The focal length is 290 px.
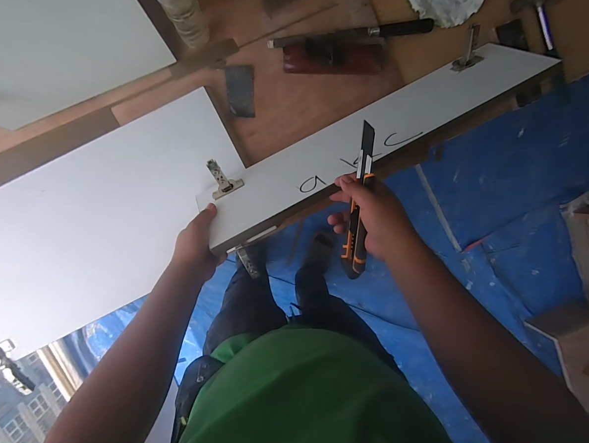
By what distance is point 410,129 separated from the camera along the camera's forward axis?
1.646ft

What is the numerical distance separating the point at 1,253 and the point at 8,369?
23.9 centimetres

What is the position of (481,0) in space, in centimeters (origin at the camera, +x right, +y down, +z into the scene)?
(38.5, -45.6, 59.0)

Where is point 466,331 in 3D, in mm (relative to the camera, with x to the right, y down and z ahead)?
(198, 125, 340)

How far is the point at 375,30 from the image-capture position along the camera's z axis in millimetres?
569

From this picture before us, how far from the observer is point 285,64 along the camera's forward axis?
22.26 inches

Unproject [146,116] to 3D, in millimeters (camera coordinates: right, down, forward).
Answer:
(-287, -203, 550)

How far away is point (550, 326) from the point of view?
4.290 ft

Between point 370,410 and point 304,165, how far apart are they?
15.03 inches

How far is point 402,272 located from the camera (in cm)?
37.6

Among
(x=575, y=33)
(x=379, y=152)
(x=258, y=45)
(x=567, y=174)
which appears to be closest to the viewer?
(x=379, y=152)

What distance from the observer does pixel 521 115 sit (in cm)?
123.2

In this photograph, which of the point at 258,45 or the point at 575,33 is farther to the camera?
the point at 575,33

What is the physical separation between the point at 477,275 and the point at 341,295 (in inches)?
24.32

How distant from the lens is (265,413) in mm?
248

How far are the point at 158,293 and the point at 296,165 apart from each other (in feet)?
1.014

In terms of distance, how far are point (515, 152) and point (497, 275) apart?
54.5 cm

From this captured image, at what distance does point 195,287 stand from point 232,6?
0.531 metres

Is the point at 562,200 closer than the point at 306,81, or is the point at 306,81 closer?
the point at 306,81

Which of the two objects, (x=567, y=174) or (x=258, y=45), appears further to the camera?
(x=567, y=174)

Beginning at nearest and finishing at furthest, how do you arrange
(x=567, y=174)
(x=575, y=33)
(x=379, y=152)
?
(x=379, y=152) → (x=575, y=33) → (x=567, y=174)

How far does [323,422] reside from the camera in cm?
23.9

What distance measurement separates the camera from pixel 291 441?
22.7 cm
